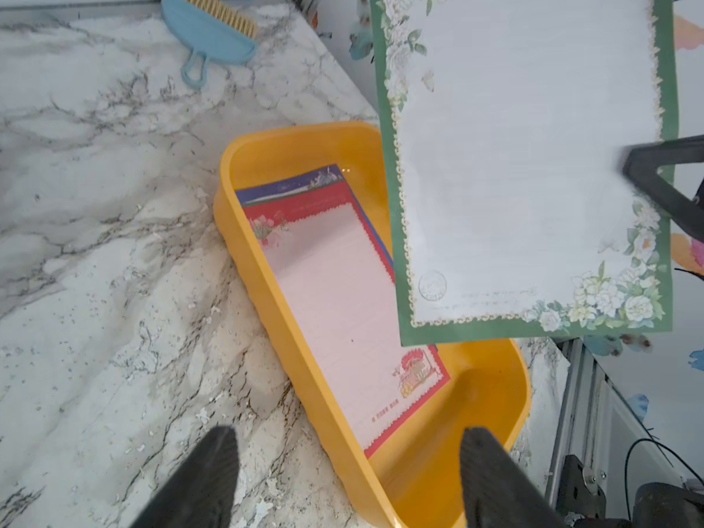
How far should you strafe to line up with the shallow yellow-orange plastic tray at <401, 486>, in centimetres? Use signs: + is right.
5.0
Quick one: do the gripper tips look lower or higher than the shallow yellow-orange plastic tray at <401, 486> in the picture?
higher
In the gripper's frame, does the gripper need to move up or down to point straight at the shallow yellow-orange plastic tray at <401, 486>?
down
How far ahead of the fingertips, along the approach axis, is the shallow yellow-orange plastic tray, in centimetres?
15.3
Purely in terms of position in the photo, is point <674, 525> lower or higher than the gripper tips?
lower
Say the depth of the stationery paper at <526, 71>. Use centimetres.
22.2
